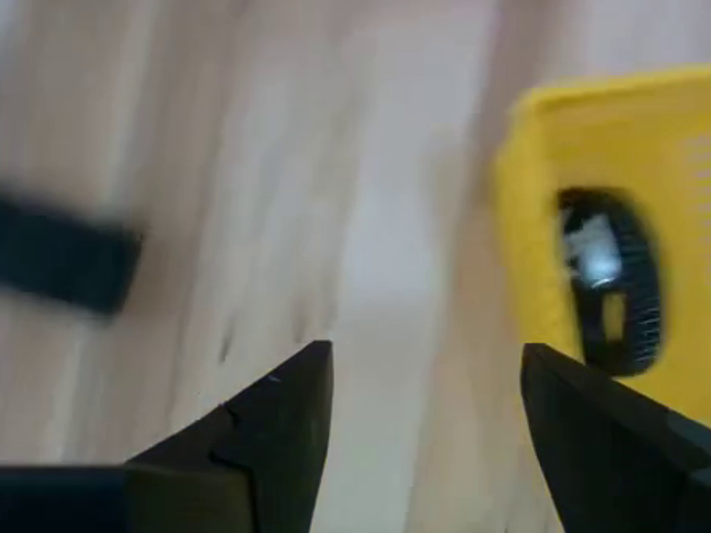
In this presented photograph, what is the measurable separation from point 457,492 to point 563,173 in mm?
140

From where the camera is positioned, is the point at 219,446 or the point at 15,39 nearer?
the point at 219,446

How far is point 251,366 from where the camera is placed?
0.199m

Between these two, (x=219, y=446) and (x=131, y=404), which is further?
(x=131, y=404)

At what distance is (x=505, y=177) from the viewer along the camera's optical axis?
0.194m

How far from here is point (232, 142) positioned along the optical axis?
0.652ft

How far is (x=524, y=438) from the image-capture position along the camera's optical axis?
21.5 cm

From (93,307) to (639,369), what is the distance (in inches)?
7.80

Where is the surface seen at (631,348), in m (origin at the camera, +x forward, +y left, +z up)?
(0.189, -0.103, -0.031)

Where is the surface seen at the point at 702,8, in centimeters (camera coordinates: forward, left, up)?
(22.9, -15.7, 11.7)

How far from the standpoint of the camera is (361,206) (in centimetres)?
20.6

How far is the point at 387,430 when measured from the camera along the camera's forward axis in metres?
0.206

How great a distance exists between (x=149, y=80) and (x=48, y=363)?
4.27 inches

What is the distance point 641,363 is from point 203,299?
6.53 inches

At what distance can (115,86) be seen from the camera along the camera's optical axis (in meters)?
0.193

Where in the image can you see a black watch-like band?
(603, 280)

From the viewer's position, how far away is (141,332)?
0.634 feet

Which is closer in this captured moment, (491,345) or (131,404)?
(131,404)
